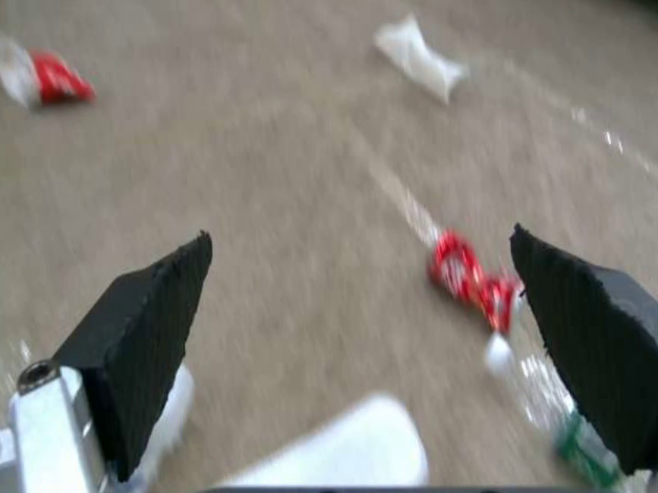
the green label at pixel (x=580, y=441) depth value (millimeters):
359
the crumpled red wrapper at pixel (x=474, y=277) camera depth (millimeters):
482
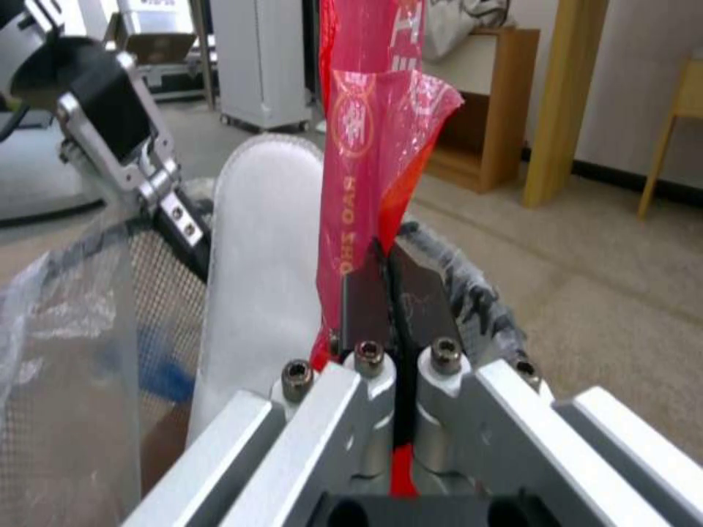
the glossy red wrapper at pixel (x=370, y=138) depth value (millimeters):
125
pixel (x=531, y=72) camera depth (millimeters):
1456
